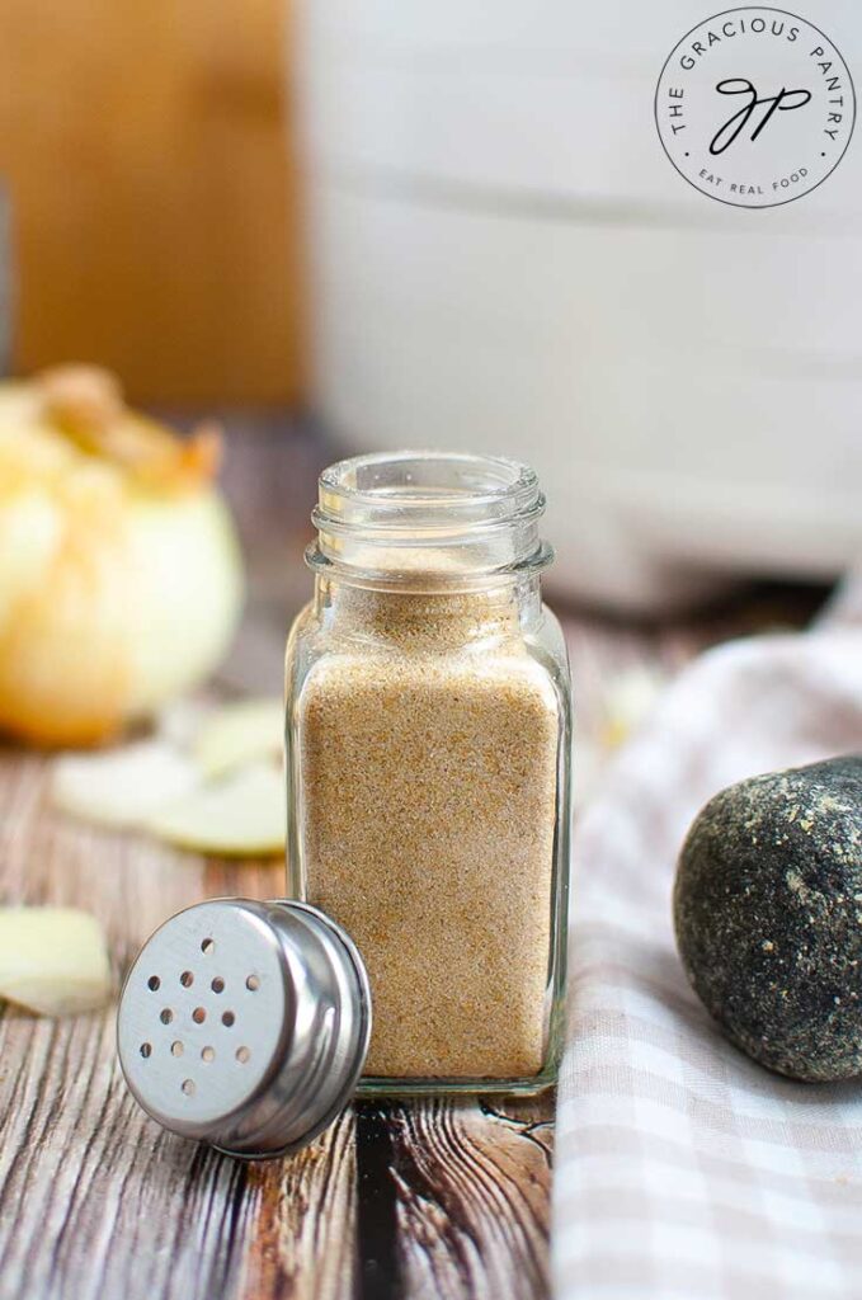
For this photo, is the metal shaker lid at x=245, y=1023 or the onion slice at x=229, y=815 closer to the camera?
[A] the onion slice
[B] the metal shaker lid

B

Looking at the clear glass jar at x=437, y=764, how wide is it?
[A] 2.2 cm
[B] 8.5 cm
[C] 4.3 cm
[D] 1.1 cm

C

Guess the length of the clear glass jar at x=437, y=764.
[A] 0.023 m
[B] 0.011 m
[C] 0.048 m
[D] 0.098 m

D

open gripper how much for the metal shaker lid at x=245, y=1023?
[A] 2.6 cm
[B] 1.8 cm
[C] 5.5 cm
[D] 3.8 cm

D

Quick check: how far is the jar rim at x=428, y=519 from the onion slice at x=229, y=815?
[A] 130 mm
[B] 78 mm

A

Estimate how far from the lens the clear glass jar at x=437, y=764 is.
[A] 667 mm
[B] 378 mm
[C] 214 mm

B

